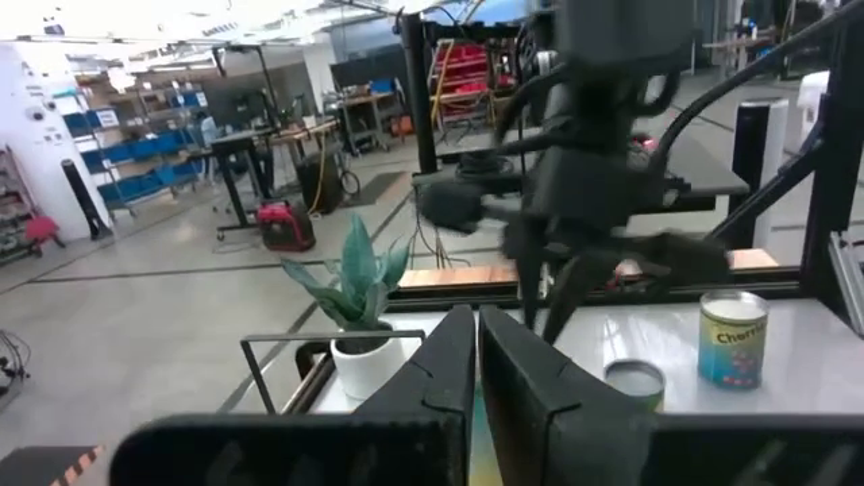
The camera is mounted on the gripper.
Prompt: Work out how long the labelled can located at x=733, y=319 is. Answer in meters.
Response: 0.11

